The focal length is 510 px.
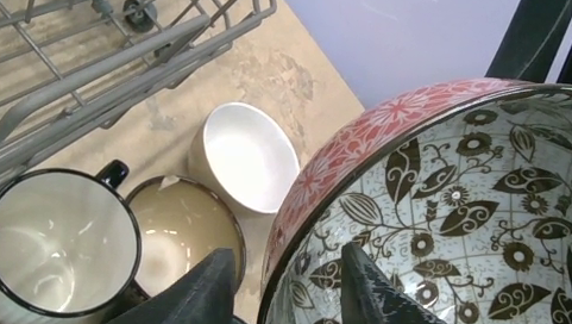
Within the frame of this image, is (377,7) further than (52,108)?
Yes

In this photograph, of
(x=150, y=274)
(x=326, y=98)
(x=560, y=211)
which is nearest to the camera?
(x=560, y=211)

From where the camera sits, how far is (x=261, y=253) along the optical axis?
52.0 centimetres

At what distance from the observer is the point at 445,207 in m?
0.175

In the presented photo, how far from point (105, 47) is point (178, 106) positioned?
0.294 feet

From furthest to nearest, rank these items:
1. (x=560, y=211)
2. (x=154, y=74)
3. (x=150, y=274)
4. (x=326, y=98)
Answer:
1. (x=326, y=98)
2. (x=150, y=274)
3. (x=154, y=74)
4. (x=560, y=211)

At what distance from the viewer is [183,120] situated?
0.529 metres

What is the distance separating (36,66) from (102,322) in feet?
0.757

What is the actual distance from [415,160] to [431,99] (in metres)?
0.043

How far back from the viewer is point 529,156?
15.7 cm

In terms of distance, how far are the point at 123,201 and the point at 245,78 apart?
32.6cm

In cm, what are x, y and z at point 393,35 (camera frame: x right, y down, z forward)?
(16.1, -19.0, 76.1)

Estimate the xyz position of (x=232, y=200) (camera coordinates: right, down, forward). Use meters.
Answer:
(-0.046, 0.034, 0.447)

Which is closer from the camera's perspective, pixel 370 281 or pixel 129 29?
pixel 370 281

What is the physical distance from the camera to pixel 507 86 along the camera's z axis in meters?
0.118

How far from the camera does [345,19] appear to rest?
2.565 ft

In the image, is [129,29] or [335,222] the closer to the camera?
[335,222]

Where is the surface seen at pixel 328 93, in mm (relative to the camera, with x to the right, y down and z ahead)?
(64, -100, 747)

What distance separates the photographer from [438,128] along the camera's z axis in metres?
0.155

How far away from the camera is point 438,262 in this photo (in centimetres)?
18.0

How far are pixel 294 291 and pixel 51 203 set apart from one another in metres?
0.236

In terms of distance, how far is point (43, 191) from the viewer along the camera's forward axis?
0.319 meters

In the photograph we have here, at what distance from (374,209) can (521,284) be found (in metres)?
0.058
